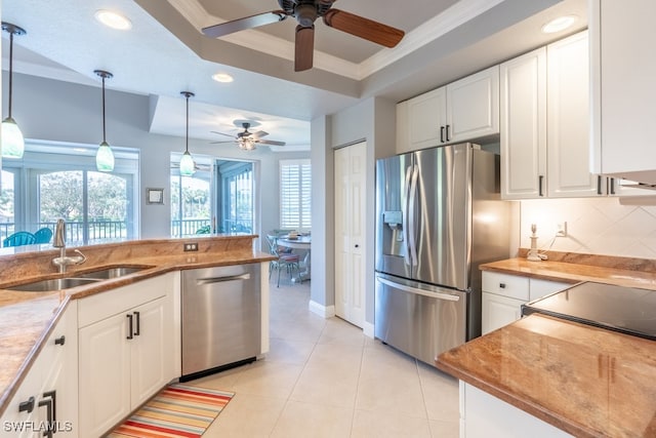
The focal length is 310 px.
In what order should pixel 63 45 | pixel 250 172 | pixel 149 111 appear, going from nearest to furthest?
pixel 63 45 < pixel 149 111 < pixel 250 172

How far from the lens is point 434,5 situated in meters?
2.19

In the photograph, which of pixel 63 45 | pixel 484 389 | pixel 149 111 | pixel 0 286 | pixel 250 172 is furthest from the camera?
pixel 250 172

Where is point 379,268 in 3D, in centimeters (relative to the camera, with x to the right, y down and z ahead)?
(50, 48, 297)

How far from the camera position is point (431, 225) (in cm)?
248

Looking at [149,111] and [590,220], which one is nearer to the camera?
[590,220]

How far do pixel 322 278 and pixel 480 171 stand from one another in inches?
86.8

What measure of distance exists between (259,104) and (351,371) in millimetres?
2795

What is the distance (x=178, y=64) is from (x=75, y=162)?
613 cm

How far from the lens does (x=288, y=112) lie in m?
3.64

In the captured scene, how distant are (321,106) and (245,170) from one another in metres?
3.79

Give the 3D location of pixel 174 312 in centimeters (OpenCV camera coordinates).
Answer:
(-111, 68, 222)

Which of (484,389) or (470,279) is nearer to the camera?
(484,389)

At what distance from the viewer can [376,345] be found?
2.98 metres

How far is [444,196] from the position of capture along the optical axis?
2.38m

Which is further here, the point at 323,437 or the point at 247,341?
the point at 247,341

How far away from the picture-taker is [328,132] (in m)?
3.74

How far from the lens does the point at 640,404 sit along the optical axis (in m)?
0.66

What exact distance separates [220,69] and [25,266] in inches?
74.8

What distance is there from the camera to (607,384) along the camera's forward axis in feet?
2.45

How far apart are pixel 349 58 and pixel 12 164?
24.2 feet

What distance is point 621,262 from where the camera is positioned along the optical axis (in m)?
2.07

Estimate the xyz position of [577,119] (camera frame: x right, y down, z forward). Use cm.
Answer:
(162, -64, 198)
